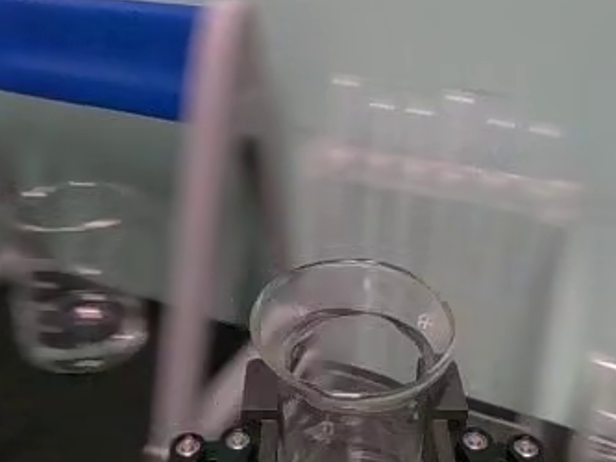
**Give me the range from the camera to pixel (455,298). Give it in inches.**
approx. 19.8 inches

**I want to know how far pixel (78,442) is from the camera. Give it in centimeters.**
approx. 47.3 centimeters

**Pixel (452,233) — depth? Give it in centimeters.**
approx. 48.6 centimeters

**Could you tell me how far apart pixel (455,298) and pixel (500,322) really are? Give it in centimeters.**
approx. 3.3 centimeters

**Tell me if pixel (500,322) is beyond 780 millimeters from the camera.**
no

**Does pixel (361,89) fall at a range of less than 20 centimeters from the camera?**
no

